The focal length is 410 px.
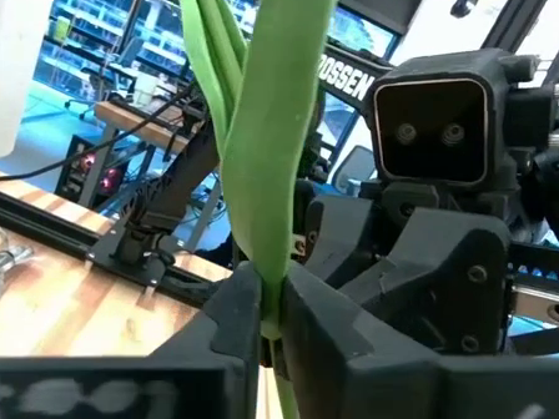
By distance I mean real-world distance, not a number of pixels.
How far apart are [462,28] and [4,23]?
4647 millimetres

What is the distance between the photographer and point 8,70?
15.42 inches

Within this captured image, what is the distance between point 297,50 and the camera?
0.074 meters

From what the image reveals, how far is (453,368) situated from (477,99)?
0.141 meters

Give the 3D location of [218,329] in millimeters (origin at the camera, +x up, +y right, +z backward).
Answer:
(-20, -10, -67)

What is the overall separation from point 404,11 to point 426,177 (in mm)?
4700

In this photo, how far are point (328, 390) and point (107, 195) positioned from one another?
2.669 metres

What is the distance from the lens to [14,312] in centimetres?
46.4

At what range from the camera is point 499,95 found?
15.5 cm

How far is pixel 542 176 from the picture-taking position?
204 mm

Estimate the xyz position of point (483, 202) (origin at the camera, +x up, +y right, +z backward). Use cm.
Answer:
(0.3, 8.0, -16.8)

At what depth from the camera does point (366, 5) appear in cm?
429.2

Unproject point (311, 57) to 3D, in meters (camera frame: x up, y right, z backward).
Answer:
(0.028, 0.006, -0.075)

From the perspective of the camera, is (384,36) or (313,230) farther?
(384,36)

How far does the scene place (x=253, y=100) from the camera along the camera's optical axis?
0.079m

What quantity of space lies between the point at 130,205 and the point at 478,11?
452.0cm

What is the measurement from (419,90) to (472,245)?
65 mm

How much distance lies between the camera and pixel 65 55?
3.719 meters

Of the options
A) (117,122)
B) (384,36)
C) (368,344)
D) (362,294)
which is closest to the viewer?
(368,344)

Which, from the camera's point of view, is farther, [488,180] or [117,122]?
[117,122]

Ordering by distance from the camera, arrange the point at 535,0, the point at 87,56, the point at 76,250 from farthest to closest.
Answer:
the point at 87,56 → the point at 76,250 → the point at 535,0

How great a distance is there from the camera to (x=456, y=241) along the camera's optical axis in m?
0.138

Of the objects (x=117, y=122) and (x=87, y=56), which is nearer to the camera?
(x=117, y=122)
